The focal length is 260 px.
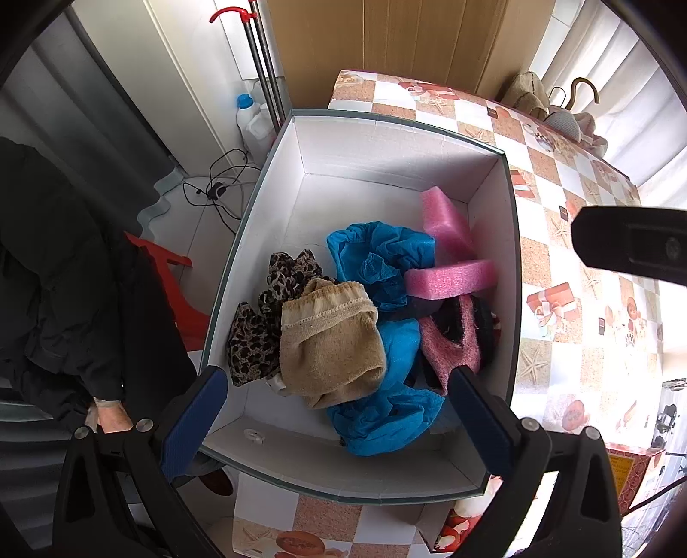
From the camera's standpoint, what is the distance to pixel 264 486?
0.212 m

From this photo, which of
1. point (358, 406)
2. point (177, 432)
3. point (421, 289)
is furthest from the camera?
point (421, 289)

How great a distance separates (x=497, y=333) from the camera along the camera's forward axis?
169 mm

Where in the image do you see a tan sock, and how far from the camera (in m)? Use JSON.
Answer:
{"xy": [330, 344], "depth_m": 0.159}

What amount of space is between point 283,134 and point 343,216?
0.365 feet

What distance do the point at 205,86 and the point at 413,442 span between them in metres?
1.011

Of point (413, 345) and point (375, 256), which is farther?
point (375, 256)

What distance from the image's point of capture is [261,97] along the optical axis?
0.779m

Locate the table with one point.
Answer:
(571, 266)

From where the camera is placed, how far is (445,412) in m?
0.182

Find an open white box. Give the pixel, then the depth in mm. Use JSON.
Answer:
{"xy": [365, 146], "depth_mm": 232}

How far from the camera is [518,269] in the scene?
159mm

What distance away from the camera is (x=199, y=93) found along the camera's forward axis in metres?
0.565

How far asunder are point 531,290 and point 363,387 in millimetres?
245

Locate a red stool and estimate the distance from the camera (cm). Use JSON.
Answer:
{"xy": [187, 319], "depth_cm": 59.7}

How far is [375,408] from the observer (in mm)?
145

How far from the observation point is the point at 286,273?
186mm

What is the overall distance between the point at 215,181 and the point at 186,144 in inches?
8.47

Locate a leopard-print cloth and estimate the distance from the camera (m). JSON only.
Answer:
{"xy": [262, 326], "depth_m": 0.187}

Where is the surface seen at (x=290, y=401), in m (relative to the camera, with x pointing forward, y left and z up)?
(0.234, 0.045, -0.104)

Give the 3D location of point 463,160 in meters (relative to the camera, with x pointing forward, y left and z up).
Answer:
(0.213, -0.122, 0.128)

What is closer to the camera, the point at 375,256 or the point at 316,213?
the point at 375,256

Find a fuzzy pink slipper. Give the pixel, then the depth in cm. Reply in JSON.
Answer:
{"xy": [446, 344], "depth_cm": 17.7}
